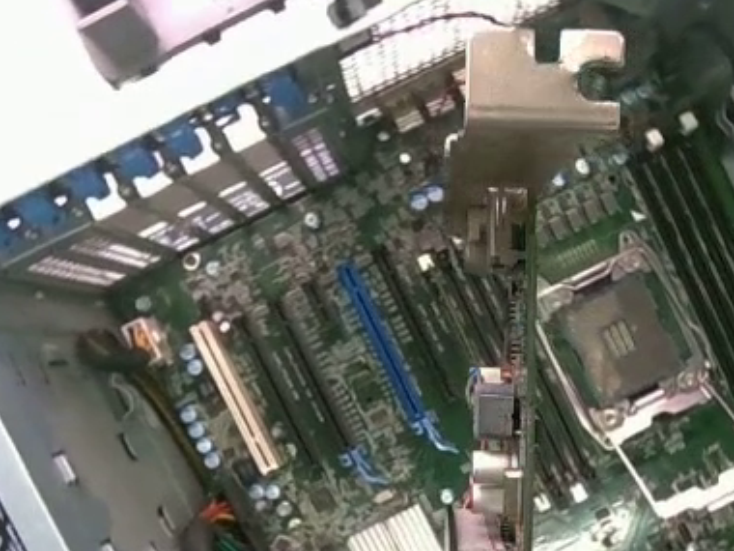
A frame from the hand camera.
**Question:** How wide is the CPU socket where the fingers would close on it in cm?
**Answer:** Somewhere near 7.9 cm.

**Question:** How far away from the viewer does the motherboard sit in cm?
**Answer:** Approximately 40.8 cm.

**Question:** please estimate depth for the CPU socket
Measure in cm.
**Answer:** The CPU socket sits about 41.0 cm away.

